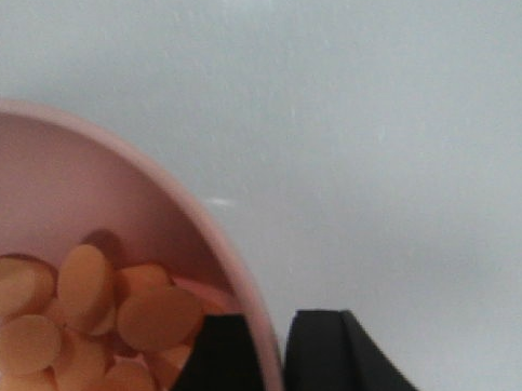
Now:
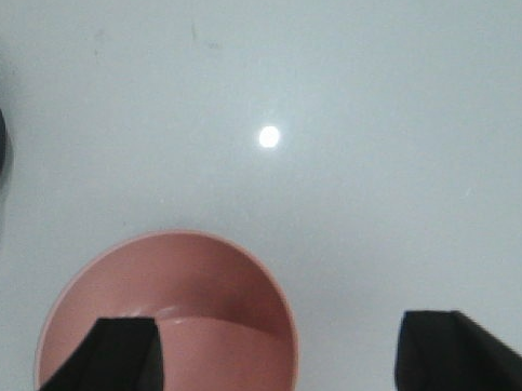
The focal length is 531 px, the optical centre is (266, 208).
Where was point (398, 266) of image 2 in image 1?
[514, 160]
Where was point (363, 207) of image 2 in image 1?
[418, 67]
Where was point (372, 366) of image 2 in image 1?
[513, 362]
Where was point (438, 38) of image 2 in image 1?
out of view
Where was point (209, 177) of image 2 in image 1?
[124, 100]
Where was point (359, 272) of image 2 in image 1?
[443, 195]
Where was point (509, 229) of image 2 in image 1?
out of view
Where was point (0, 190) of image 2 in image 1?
out of view
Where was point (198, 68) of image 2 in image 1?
out of view
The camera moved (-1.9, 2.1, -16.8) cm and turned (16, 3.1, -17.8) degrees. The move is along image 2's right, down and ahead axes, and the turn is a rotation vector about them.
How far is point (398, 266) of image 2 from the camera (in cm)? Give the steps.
Match in image 1: (514, 160)
Lens distortion: small
With the camera's turn undone = (514, 160) rotated by (-16, -3.1, 17.8) degrees = (467, 382)
Disparity in y = 382 - 266 = 116 px
Pixels from centre = 382 - 208 = 174 px
Depth = (focal length * move down - pixels from centre * move ahead) / disparity = (531 * 2.1 - 174 * (-16.8)) / 116 = (1115.1 - (-2923.2)) / 116 = 4038.3 / 116 = 34.8 cm
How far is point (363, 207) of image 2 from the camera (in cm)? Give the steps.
Match in image 1: (418, 67)
Lens distortion: small
With the camera's turn undone = (418, 67) rotated by (-16, -3.1, 17.8) degrees = (397, 264)
Disparity in y = 264 - 207 = 57 px
Pixels from centre = 264 - 208 = 56 px
Depth = (focal length * move down - pixels from centre * move ahead) / disparity = (531 * 2.1 - 56 * (-16.8)) / 57 = (1115.1 - (-940.8)) / 57 = 2055.9 / 57 = 36.1 cm
